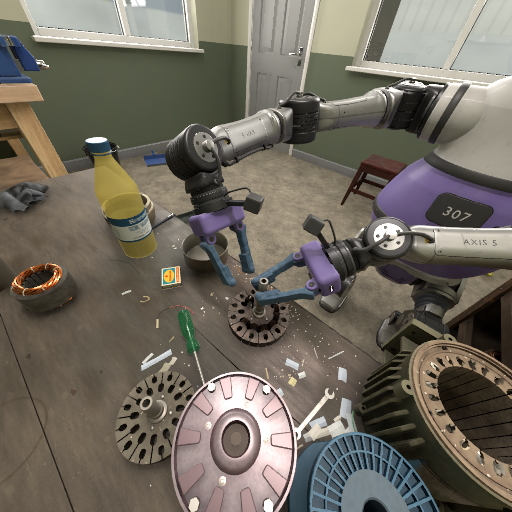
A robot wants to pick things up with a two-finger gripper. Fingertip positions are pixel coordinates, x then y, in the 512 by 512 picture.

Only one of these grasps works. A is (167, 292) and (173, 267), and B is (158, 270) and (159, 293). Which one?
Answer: A

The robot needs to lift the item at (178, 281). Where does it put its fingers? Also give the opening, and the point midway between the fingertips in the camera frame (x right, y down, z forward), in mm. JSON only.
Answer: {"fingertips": [[173, 294], [174, 264]], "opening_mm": 88, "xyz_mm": [-188, 52, 480]}

